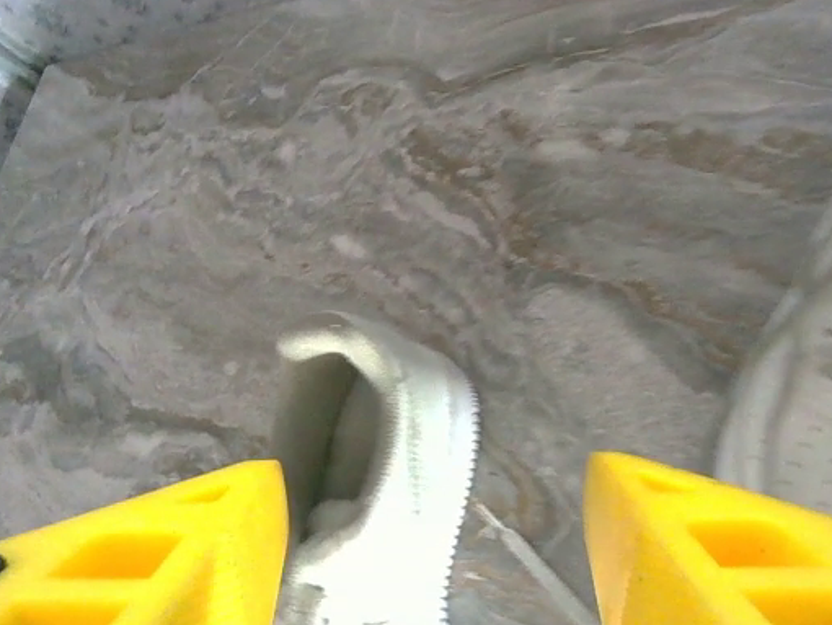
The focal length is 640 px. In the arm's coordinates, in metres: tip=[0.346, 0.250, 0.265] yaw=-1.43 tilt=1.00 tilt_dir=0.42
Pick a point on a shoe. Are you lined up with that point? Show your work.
Shoe: pixel (387, 451)
Going straight down, the gripper lands at: (651, 556)
Error right in the picture ≈ -0.086 m
Error up in the picture ≈ 0.040 m
Picture right, in the arm's axes = (cos(yaw), sin(yaw)) = (cos(-1.43), sin(-1.43)) = (0.140, -0.990)
Picture up, in the arm's axes = (-sin(yaw), cos(yaw)) = (0.990, 0.140)
Move = error right × picture right + error up × picture up = -0.086 × (0.140, -0.990) + 0.040 × (0.990, 0.140) = (0.028, 0.091) m
Goal = tip + move = (0.346, 0.250) + (0.028, 0.091) = (0.374, 0.341) m
Length of the move = √(0.028² + 0.091²) = 0.095 m
Lined up (within 0.02 m)? 0.095 ≥ 0.02, so no
